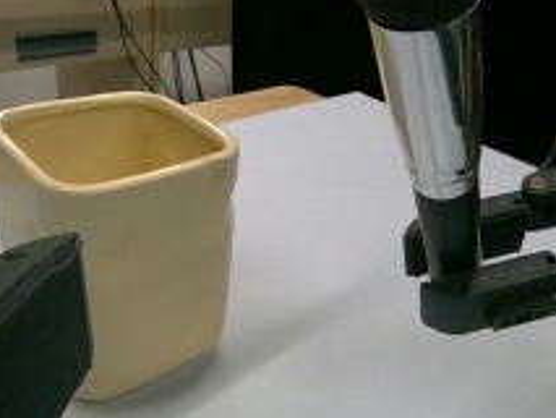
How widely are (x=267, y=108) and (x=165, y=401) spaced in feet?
1.38

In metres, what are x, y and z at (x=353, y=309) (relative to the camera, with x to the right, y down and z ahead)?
(0.044, 0.057, 0.321)

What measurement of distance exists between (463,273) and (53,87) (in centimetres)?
229.6

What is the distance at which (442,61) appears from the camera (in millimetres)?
104

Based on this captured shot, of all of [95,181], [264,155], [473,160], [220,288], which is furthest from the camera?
[264,155]

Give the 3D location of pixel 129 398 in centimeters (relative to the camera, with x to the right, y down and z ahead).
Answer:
(-6.6, 8.4, 25.1)

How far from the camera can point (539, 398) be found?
0.28 metres

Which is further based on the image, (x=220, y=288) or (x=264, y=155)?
(x=264, y=155)

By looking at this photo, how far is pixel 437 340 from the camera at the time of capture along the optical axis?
0.30 metres

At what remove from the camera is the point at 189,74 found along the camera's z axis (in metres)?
2.15

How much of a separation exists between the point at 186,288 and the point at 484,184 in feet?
1.08

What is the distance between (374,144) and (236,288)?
0.26 metres

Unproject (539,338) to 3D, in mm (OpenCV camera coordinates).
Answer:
(150, 74, 317)

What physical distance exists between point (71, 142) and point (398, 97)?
0.616 ft

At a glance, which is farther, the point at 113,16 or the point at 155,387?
the point at 113,16

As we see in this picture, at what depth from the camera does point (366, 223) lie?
0.41 meters

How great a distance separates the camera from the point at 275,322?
30.6cm

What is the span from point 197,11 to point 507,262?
1657 mm

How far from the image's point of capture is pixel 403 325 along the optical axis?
314mm

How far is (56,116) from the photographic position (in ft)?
0.82

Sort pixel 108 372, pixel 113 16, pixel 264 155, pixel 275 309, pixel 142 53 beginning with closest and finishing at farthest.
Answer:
pixel 108 372
pixel 275 309
pixel 264 155
pixel 113 16
pixel 142 53

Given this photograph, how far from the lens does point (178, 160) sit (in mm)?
271
